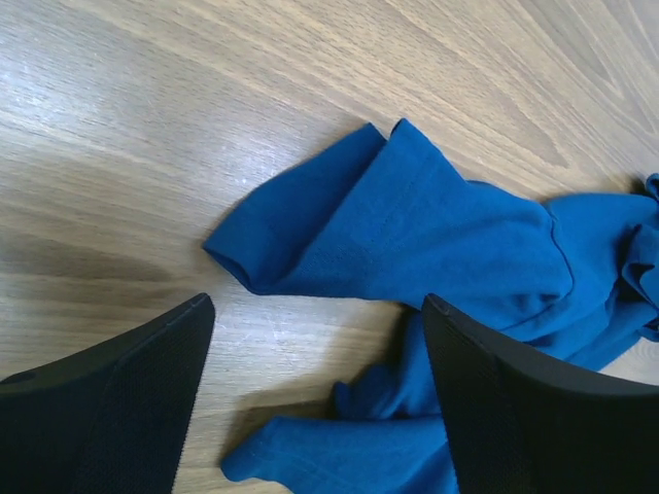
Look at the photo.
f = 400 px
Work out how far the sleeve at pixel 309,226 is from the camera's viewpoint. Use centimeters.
About 17.5 cm from the camera.
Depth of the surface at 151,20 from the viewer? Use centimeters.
I'd say 13.8 cm.
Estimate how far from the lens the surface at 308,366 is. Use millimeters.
Somewhere near 201 mm.
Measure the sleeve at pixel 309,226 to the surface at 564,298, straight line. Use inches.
5.9 in
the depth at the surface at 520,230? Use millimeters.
Close to 207 mm.
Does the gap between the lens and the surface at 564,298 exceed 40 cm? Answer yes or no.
no
